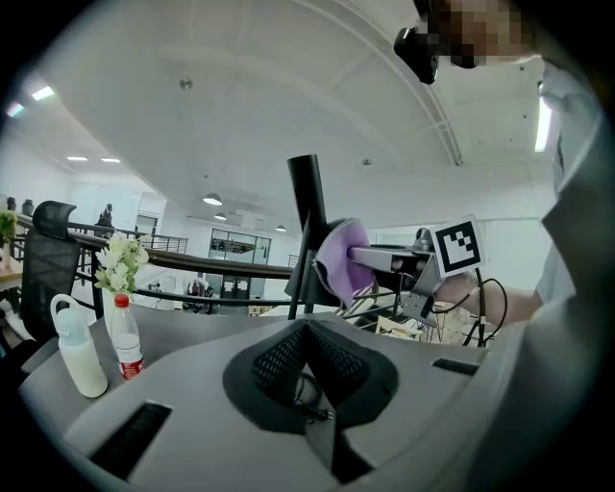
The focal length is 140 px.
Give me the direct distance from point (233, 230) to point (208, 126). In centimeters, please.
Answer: 519.7 centimeters.
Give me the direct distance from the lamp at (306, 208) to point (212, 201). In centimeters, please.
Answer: 419.3 centimeters.
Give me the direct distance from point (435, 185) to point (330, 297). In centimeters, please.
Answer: 378.8 centimeters.
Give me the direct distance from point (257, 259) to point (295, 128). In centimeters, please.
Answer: 597.0 centimeters.
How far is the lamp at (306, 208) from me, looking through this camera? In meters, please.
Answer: 0.211 meters.
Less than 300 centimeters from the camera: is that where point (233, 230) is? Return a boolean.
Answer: False
